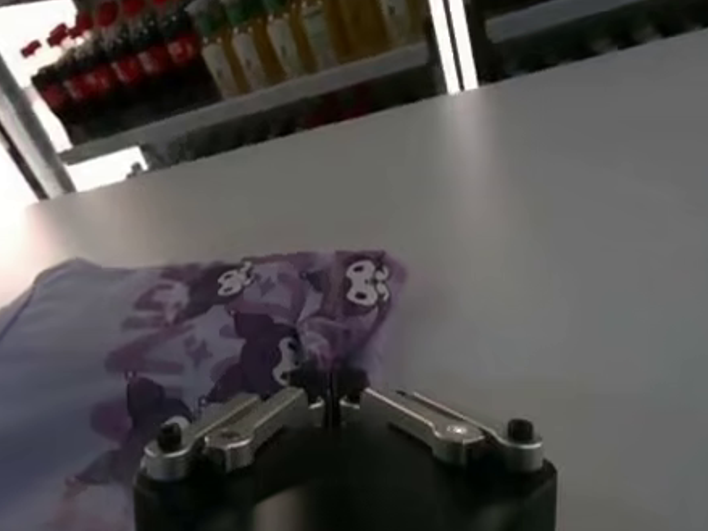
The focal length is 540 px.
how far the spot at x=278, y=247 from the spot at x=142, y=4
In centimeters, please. Around 96.1 centimeters, point to point.
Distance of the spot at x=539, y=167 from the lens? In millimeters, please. The spot at x=539, y=167 sits about 342 millimeters away.
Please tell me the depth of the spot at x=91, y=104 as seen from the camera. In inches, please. About 45.1 inches from the camera.
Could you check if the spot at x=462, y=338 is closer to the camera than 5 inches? No
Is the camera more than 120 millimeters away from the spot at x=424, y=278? Yes
